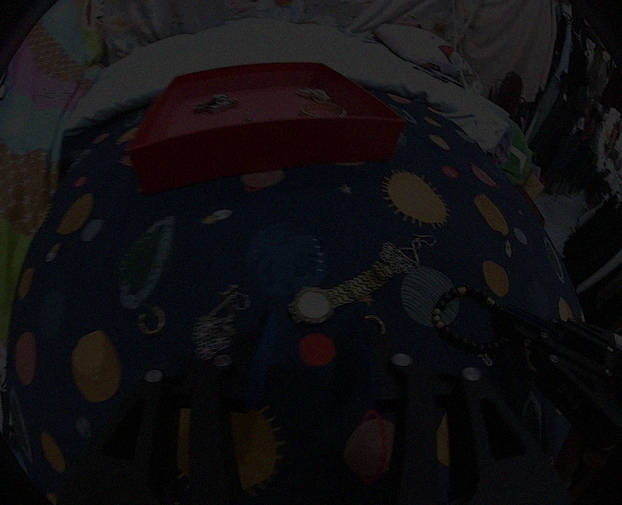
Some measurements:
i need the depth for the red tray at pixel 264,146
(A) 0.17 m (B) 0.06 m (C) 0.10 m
(A) 0.17 m
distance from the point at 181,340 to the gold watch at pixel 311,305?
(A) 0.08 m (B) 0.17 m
(A) 0.08 m
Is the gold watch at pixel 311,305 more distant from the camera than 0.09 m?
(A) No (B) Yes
(B) Yes
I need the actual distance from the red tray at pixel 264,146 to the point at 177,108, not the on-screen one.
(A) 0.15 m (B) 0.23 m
(B) 0.23 m
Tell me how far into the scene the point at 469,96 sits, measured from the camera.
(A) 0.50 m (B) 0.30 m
(A) 0.50 m
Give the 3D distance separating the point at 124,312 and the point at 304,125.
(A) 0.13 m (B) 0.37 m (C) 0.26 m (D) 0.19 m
(D) 0.19 m
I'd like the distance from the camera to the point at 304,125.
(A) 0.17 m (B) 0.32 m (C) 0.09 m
(A) 0.17 m
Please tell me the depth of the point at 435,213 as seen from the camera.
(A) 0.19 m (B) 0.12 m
(A) 0.19 m
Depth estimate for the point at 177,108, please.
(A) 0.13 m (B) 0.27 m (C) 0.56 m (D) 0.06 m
(B) 0.27 m
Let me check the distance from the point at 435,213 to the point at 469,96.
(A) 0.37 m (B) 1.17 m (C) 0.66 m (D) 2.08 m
(C) 0.66 m
